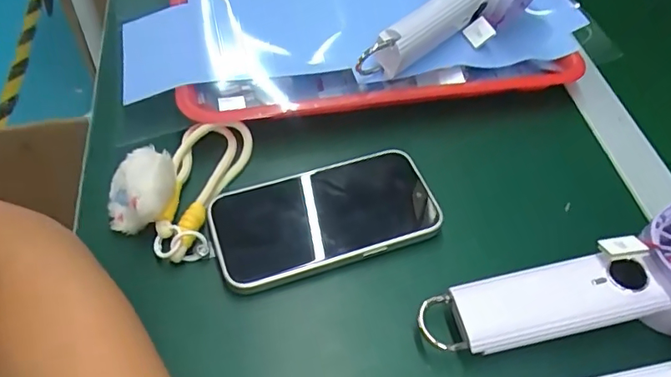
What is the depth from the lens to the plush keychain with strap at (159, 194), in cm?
34.2
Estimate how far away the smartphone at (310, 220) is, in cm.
34.9
